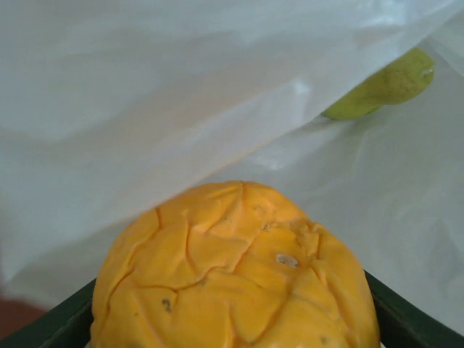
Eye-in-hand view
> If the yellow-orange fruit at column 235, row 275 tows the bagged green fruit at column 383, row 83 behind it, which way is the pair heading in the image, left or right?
left
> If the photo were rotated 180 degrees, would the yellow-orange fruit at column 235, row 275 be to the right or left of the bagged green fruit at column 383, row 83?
right
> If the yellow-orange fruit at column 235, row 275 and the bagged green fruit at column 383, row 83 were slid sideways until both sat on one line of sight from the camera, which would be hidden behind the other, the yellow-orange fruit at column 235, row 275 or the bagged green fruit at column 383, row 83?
the bagged green fruit
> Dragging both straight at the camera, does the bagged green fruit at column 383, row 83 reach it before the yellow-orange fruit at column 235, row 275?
no
